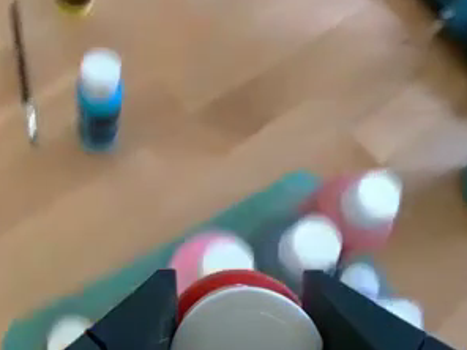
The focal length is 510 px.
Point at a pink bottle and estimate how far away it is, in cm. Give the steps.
Position in the image: (358, 199)
Endpoints: (338, 178), (388, 237)
Apparent span = sqrt((388 - 338)**2 + (237 - 178)**2) = 77 px
Physical span ~ 4.4 cm
Depth = focal length * physical span / apparent span = 510 * 4.4 / 77 = 29.1 cm
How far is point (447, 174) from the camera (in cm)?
49.7
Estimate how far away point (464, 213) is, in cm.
48.6
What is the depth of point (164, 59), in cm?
47.7
